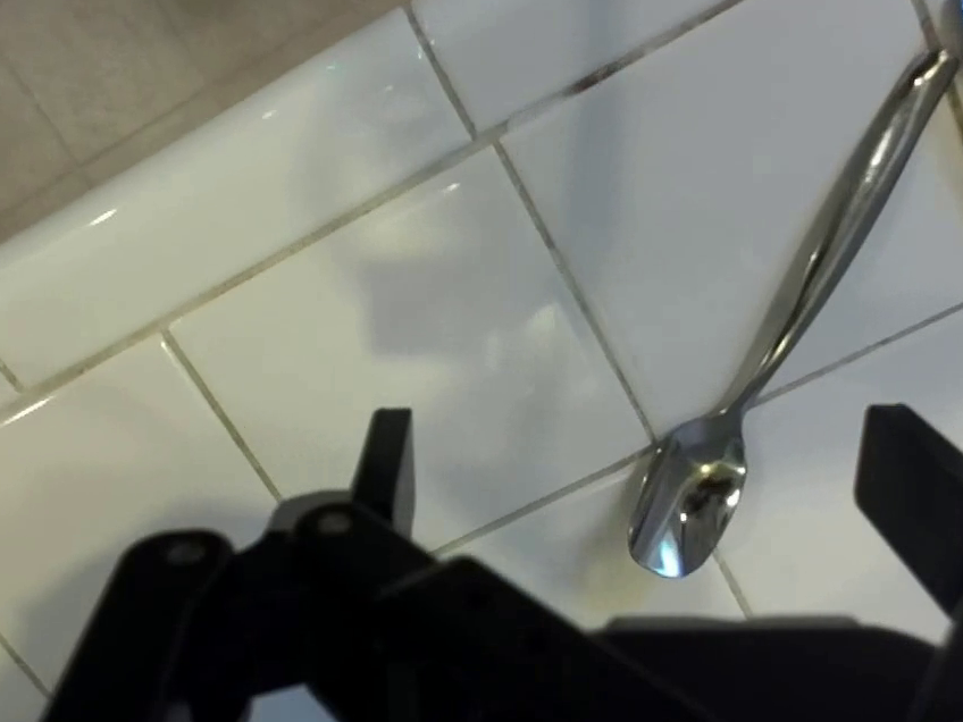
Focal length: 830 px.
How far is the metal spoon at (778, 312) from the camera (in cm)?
23.5
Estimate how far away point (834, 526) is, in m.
0.262
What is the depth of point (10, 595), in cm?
27.8
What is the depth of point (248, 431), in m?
0.257
